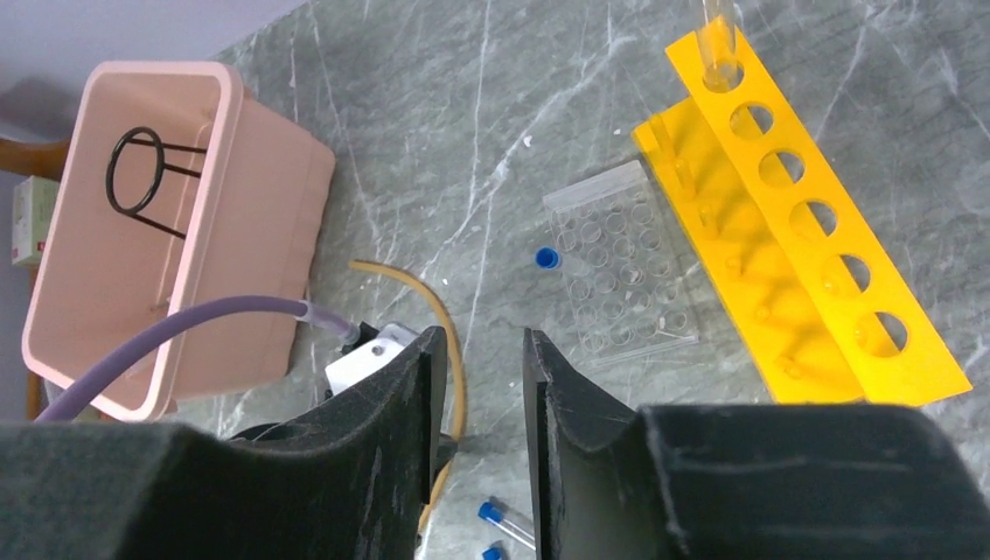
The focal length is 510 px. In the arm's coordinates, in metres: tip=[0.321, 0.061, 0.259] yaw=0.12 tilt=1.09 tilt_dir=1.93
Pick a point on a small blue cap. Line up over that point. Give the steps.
Small blue cap: pixel (548, 257)
Spot straight below the gripper: (638, 353)
Gap right in the image: about -0.038 m
Gap up in the image: about 0.059 m
Image right, in the arm's axes = (cos(yaw), sin(yaw)) = (cos(0.12), sin(0.12)) = (0.993, 0.120)
Image up, in the arm's axes = (-sin(yaw), cos(yaw)) = (-0.120, 0.993)
Move = gap right * image right + gap up * image up = -0.038 * (0.993, 0.120) + 0.059 * (-0.120, 0.993) = (-0.045, 0.054) m
Goal = tip + move = (0.321, 0.061) + (-0.045, 0.054) = (0.276, 0.115) m
Distance to move = sqrt((-0.045)^2 + 0.054^2) = 0.070 m
Lined up before the move (within 0.02 m)? 0.070 >= 0.02, so no
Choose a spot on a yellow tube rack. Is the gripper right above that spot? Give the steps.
Yellow tube rack: pixel (836, 331)
Spot straight below the gripper: (638, 353)
Gap right in the image: about 0.113 m
Gap up in the image: about 0.008 m
Image right, in the arm's axes = (cos(yaw), sin(yaw)) = (cos(0.12), sin(0.12)) = (0.993, 0.120)
Image up, in the arm's axes = (-sin(yaw), cos(yaw)) = (-0.120, 0.993)
Move = gap right * image right + gap up * image up = 0.113 * (0.993, 0.120) + 0.008 * (-0.120, 0.993) = (0.111, 0.022) m
Goal = tip + move = (0.321, 0.061) + (0.111, 0.022) = (0.432, 0.083) m
Distance to move = sqrt(0.111^2 + 0.022^2) = 0.113 m
Lined up (within 0.02 m)? 0.113 >= 0.02, so no
